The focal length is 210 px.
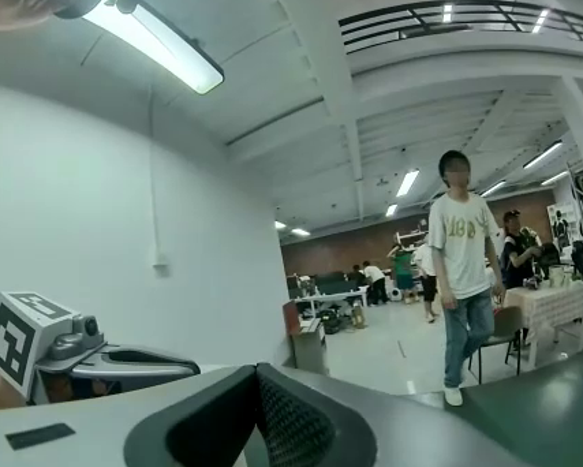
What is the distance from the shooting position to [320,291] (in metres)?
4.515

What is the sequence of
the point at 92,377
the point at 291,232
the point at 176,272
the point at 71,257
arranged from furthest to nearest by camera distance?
1. the point at 291,232
2. the point at 176,272
3. the point at 71,257
4. the point at 92,377

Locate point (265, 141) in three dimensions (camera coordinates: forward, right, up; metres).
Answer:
(1.993, -0.236, 0.917)

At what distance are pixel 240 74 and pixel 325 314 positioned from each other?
13.873 ft

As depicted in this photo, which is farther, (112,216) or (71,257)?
(112,216)

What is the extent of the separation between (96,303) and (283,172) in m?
2.736

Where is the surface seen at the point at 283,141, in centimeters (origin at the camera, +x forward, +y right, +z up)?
(195.7, -6.2, 88.9)

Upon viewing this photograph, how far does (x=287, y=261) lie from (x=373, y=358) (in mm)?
3235

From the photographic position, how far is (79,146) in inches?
26.45

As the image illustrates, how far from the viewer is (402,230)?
5111 millimetres

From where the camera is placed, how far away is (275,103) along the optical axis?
1.747 m

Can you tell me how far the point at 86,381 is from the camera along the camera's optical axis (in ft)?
0.266

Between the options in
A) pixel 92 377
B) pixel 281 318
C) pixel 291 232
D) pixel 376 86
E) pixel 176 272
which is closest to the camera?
pixel 92 377

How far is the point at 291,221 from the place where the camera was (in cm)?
452.5

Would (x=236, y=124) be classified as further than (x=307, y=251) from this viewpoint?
No

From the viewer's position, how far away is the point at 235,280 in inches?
65.08

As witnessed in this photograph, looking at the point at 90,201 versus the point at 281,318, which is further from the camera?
the point at 281,318

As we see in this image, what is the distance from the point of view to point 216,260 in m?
1.489

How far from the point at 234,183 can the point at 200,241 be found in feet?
2.913

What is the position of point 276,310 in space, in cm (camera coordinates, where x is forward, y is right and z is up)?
(223.9, -15.7, -87.3)

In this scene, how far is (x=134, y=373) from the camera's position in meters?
0.106

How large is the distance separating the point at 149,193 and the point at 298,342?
210.6cm

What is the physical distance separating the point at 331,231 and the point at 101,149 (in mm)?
4913
